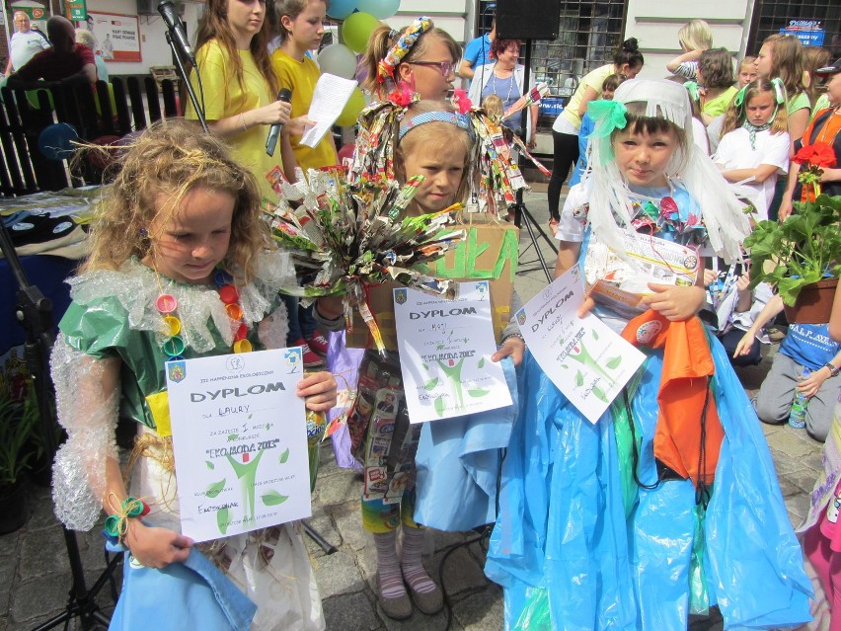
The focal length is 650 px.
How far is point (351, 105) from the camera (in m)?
4.922
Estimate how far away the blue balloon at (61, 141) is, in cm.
405.1
